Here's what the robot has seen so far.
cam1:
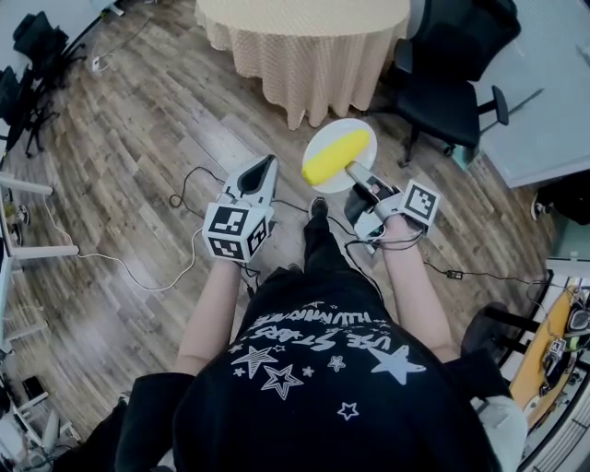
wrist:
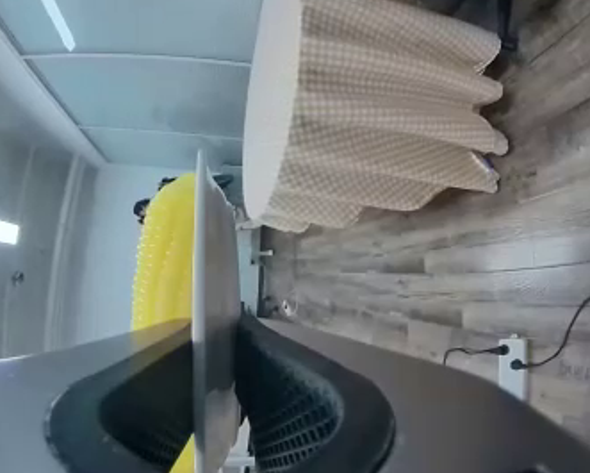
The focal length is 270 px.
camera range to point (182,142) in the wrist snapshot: 2.52 meters
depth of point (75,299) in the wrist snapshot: 2.93 meters
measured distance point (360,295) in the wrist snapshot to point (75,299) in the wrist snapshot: 3.61 meters
